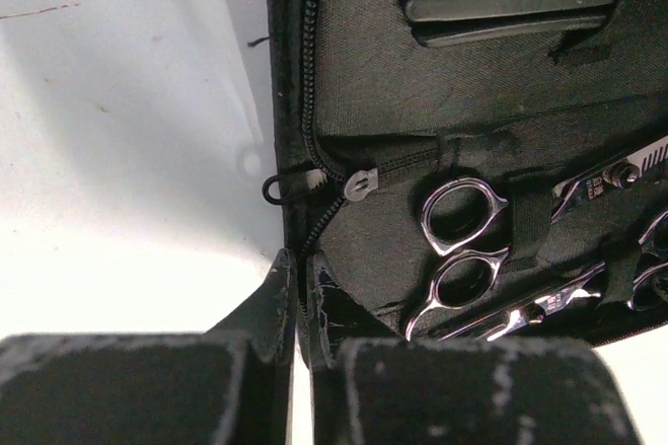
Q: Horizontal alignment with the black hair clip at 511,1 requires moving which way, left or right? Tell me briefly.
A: Right, as far as I can tell.
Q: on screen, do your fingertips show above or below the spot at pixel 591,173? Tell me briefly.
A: In the photo, the fingertips are below the spot at pixel 591,173.
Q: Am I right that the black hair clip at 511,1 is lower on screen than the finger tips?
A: No.
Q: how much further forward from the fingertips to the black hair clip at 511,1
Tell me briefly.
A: 0.031 m along the approach axis.
